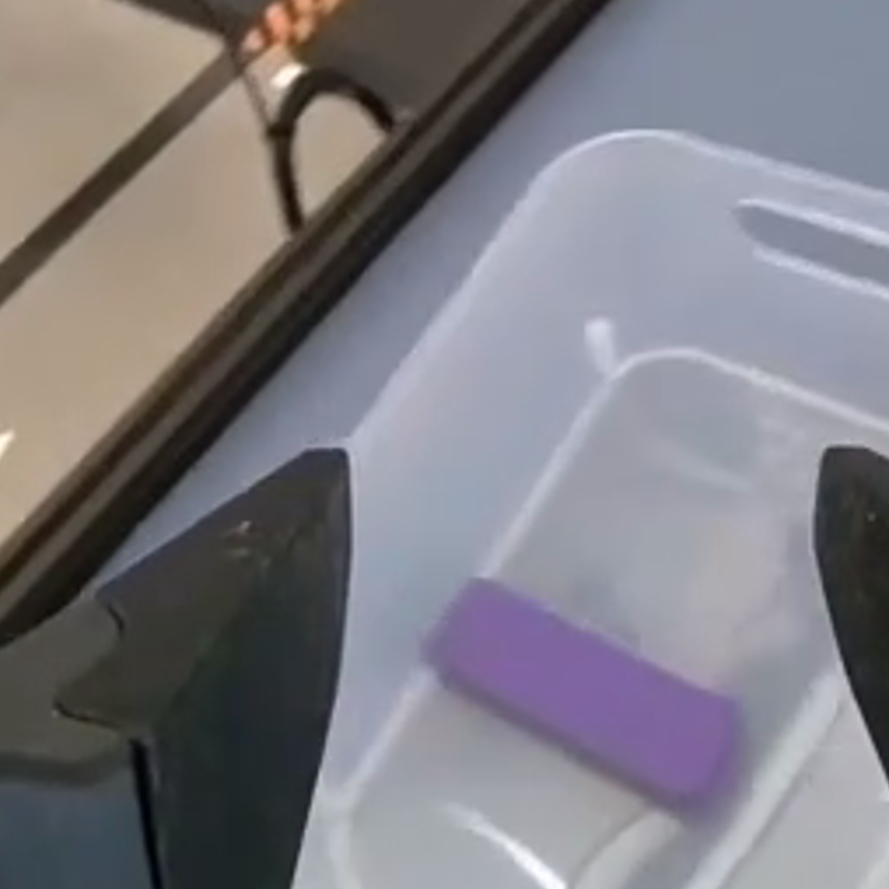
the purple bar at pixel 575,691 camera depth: 27 centimetres.
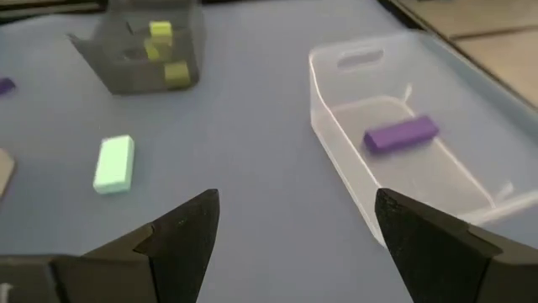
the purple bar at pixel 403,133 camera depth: 28 centimetres.
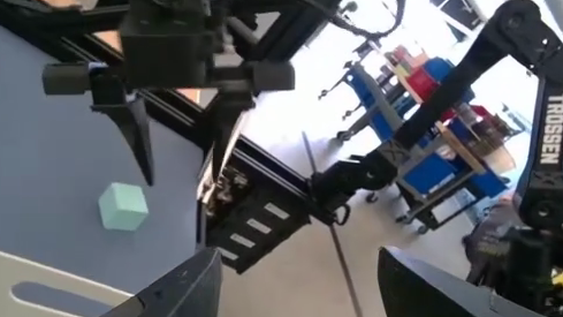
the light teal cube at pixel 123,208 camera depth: 32 centimetres.
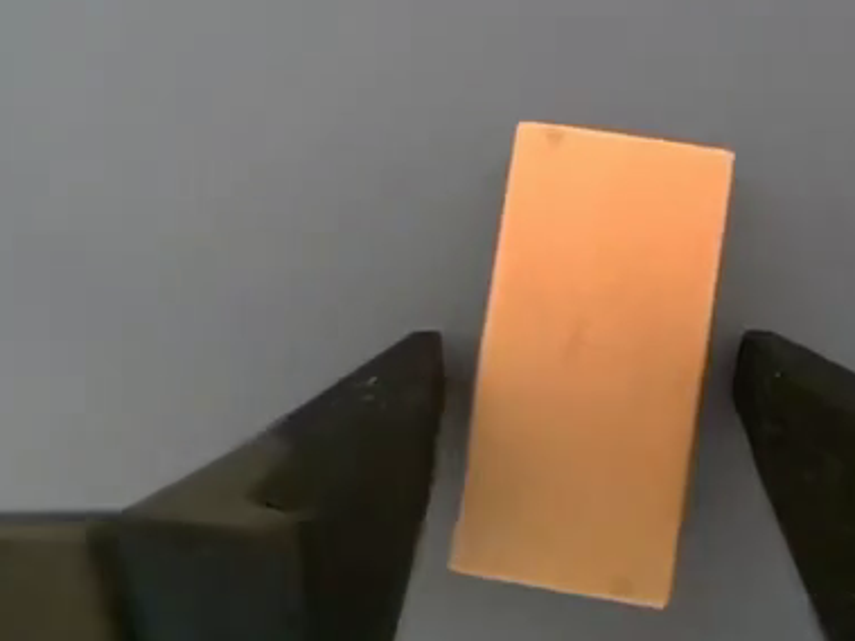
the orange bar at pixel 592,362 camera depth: 9 centimetres.
